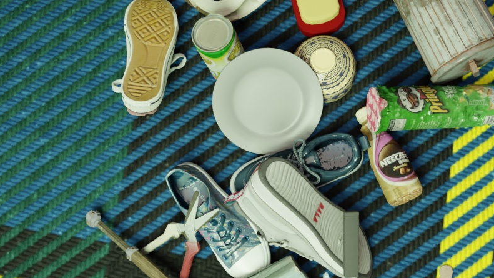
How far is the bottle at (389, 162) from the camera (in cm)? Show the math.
Edges: (361, 107), (409, 201)
True span across the view ≈ 17.0 cm
Apparent span = √((409 - 361)² + (201 - 107)²) = 106 px
Focal length ≈ 570 px
Distance from the camera = focal length × true span / apparent span = 570 × 17.0 / 106 = 91.4 cm
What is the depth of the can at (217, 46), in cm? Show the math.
Edges: (200, 18), (228, 64)
True span across the view ≈ 8.6 cm
Apparent span = √((228 - 200)² + (64 - 18)²) = 54 px
Distance from the camera = focal length × true span / apparent span = 570 × 8.6 / 54 = 90.8 cm
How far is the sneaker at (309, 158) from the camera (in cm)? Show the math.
Edges: (230, 178), (369, 147)
True span across the view ≈ 22.6 cm
Apparent span = √((369 - 230)² + (178 - 147)²) = 142 px
Distance from the camera = focal length × true span / apparent span = 570 × 22.6 / 142 = 90.7 cm
